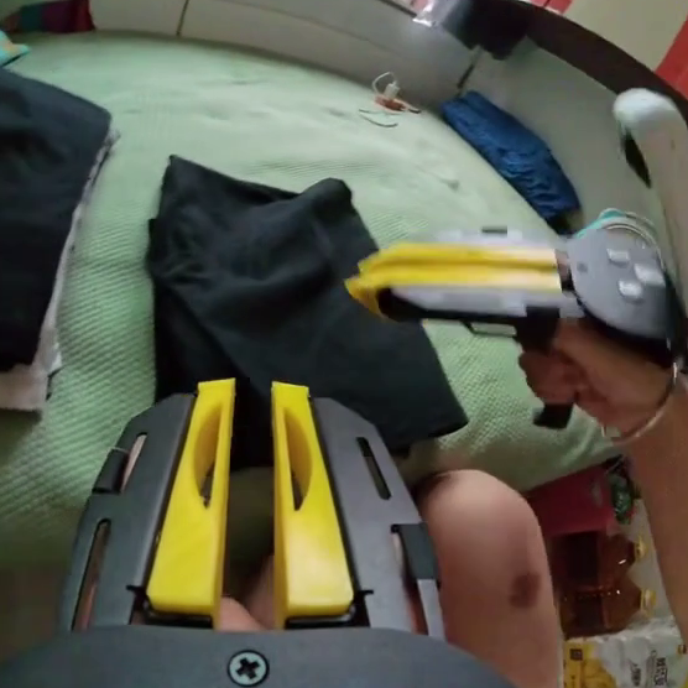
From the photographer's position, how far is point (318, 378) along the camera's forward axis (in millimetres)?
318

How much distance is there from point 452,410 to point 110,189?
0.474m

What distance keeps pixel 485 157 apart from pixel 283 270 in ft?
4.846

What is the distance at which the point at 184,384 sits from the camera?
0.840 ft

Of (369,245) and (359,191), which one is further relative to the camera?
(359,191)

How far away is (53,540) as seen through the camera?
0.172 metres

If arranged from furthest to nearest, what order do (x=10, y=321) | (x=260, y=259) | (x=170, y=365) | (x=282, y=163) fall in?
(x=282, y=163), (x=260, y=259), (x=170, y=365), (x=10, y=321)

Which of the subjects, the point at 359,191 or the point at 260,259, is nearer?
the point at 260,259

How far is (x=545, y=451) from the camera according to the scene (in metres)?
0.480

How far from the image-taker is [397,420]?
329mm

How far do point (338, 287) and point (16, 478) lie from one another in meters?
0.366

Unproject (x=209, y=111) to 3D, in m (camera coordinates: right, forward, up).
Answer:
(-0.230, 0.581, 0.473)

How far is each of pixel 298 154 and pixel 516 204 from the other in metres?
0.925

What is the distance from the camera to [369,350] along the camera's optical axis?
36.1 cm

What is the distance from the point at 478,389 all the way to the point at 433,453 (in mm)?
114

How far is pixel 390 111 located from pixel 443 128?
1.306ft

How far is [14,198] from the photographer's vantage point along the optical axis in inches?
7.66

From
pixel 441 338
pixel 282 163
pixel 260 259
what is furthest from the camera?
pixel 282 163

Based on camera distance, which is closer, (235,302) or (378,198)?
(235,302)

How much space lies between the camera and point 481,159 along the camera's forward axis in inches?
55.65

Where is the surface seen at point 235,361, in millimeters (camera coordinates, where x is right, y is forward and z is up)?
(-90, 282, -14)

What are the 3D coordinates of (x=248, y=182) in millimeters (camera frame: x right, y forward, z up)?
(-117, 434, 221)

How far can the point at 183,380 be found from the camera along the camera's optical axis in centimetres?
25.8
